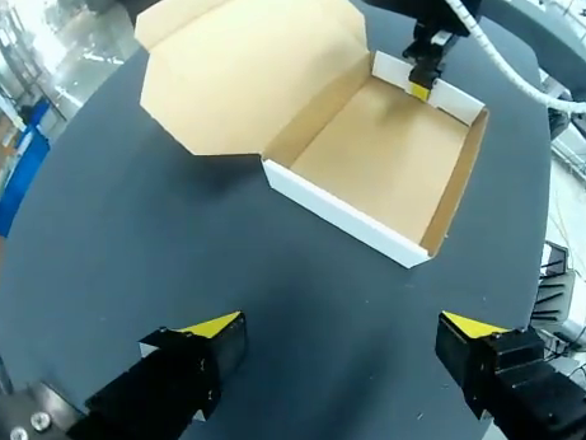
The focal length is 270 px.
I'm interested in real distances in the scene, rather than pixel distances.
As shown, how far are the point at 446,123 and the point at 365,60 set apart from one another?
0.397 ft

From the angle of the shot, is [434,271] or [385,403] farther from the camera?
[434,271]

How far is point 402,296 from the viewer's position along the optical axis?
0.658 ft

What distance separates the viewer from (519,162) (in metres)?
0.24

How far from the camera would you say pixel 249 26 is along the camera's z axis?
0.616 ft

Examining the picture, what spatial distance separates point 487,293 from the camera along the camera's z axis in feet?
0.63

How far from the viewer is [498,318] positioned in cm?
18.2

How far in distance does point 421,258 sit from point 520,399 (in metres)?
0.15

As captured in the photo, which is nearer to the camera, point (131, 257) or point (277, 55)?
point (277, 55)

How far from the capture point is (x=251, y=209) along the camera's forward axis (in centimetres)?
23.7

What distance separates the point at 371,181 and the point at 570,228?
5.287 ft

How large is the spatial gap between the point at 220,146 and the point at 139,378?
0.538 feet

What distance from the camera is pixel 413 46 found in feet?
0.56

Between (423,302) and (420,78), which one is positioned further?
(420,78)

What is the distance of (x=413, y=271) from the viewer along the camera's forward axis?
207 millimetres

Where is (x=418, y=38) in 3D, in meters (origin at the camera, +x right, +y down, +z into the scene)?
(0.098, -0.157, 0.170)

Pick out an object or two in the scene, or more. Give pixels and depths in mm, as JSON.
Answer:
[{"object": "box", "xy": [380, 153], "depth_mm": 249}]

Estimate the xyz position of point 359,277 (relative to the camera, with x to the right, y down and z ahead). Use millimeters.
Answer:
(53, 47, 209)
